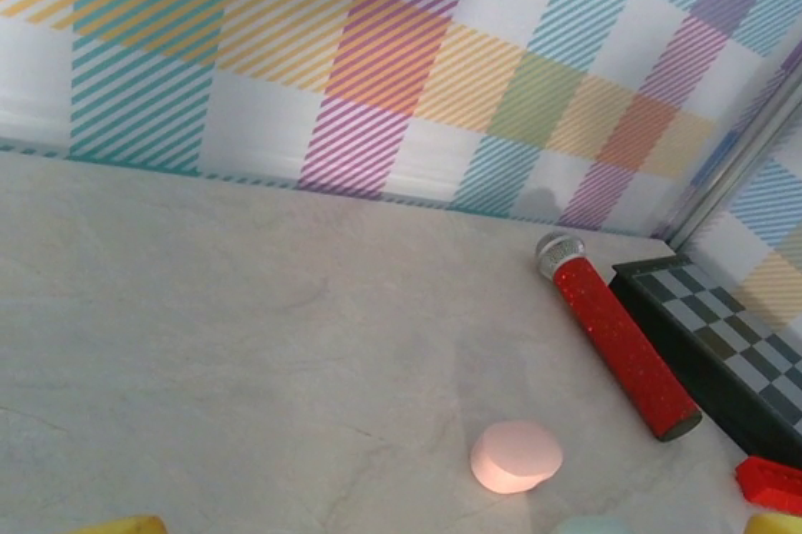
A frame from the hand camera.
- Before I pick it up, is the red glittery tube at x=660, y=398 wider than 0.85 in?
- Yes
